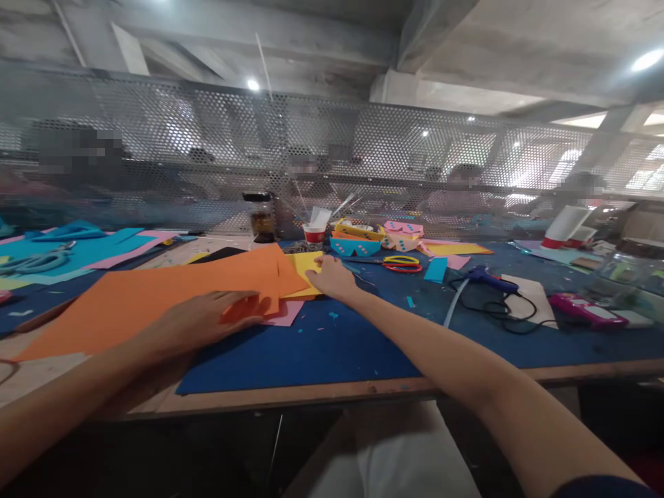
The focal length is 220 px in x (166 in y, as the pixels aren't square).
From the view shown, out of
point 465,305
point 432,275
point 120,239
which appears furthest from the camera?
point 120,239

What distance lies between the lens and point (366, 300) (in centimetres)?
31.4

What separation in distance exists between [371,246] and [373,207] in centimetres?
72.2

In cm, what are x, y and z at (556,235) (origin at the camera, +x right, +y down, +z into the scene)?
(80.5, -6.5, 66.9)

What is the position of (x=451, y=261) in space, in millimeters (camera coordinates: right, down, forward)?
(342, 47, 577)

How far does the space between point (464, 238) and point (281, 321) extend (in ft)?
2.49

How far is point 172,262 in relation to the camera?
0.58 meters

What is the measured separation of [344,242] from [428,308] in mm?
315

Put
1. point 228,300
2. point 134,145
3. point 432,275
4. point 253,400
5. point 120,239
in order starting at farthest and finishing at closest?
1. point 134,145
2. point 120,239
3. point 432,275
4. point 228,300
5. point 253,400

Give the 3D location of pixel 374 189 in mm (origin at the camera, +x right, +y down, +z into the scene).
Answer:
(302, -550, 1491)

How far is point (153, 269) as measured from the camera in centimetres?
53.7

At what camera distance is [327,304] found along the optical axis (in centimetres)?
39.5

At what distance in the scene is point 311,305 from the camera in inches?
15.59

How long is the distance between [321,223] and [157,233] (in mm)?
457

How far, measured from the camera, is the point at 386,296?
1.383 ft

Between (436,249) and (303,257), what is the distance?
1.375ft

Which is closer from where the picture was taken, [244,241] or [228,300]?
[228,300]

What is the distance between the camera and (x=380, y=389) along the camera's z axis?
9.75 inches

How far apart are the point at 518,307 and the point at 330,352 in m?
0.37

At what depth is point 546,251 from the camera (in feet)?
2.21

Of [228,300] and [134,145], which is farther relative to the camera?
[134,145]

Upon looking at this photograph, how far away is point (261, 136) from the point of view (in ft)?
1.99

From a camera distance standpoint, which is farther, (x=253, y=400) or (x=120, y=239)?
(x=120, y=239)
